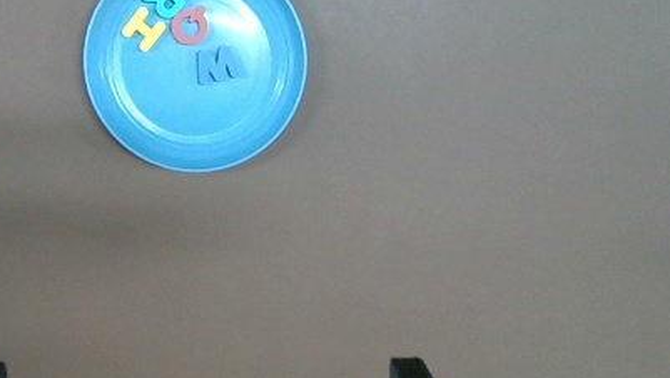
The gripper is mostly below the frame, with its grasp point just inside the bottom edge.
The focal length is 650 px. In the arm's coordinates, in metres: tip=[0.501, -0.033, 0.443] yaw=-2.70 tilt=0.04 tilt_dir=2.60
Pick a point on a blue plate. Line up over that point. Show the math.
Blue plate: pixel (208, 122)
Where the gripper would land: (217, 127)
Offset right in the picture ≈ -0.009 m
Offset up in the picture ≈ 0.005 m
Picture right, in the arm's axes = (cos(yaw), sin(yaw)) = (cos(-2.70), sin(-2.70)) = (-0.904, -0.427)
Picture up, in the arm's axes = (-sin(yaw), cos(yaw)) = (0.427, -0.904)
Move = offset right * picture right + offset up * picture up = -0.009 * (-0.904, -0.427) + 0.005 * (0.427, -0.904) = (0.010, -0.001) m
Goal = tip + move = (0.501, -0.033) + (0.010, -0.001) = (0.511, -0.034) m
Distance to move = sqrt(0.010^2 + (-0.001)^2) = 0.010 m
Lined up already (within 0.02 m)? 0.010 < 0.02, so yes
